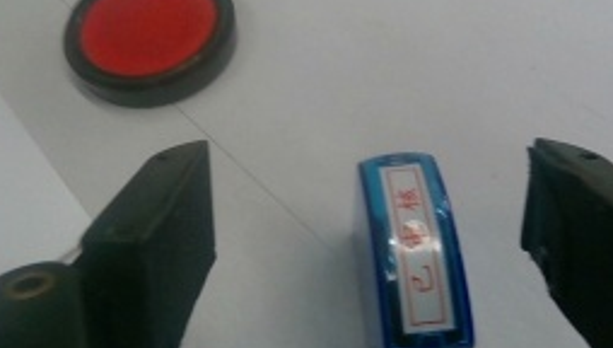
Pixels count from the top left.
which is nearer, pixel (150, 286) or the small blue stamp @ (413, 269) Pixel (150, 286)
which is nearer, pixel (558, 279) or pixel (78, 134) Pixel (558, 279)
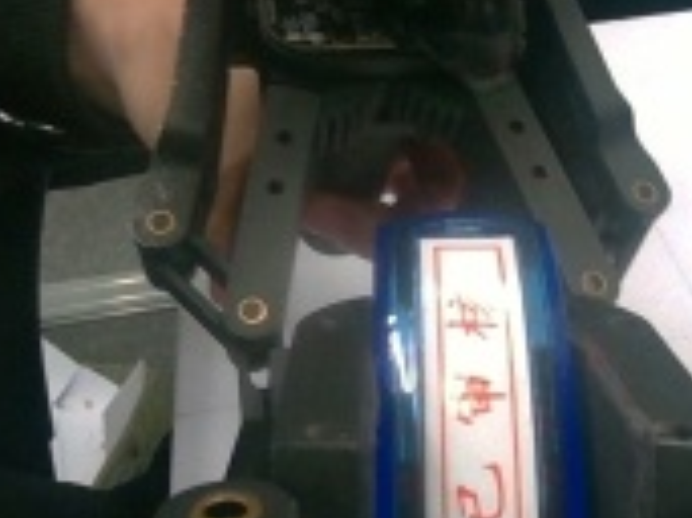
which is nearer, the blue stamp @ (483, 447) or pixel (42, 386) The blue stamp @ (483, 447)
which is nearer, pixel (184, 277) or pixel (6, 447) Pixel (184, 277)
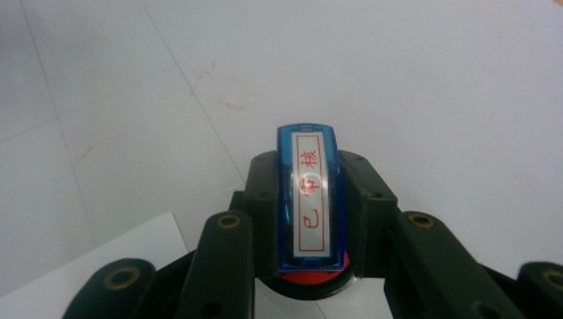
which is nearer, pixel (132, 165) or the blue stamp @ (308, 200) The blue stamp @ (308, 200)
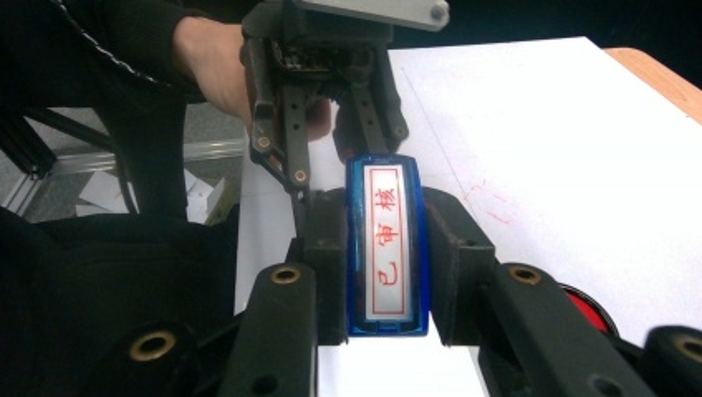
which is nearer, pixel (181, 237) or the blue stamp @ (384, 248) The blue stamp @ (384, 248)
